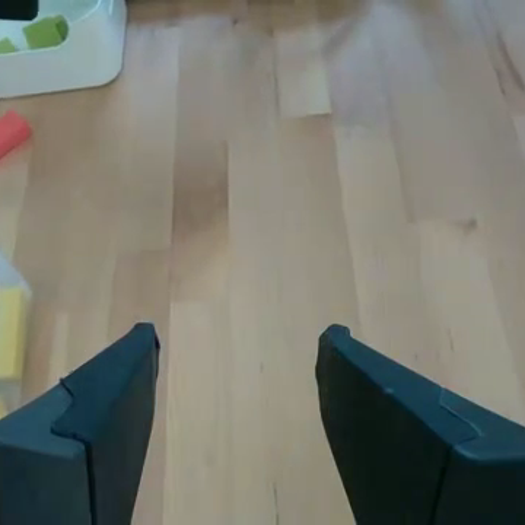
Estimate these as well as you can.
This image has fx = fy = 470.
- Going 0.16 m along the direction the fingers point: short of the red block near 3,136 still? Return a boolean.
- true
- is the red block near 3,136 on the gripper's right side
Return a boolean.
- false
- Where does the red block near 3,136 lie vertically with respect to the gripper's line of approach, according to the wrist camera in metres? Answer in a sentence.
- Looking through the wrist camera, the vertical separation between the gripper's forward line and the red block near 3,136 is 0.017 m up.
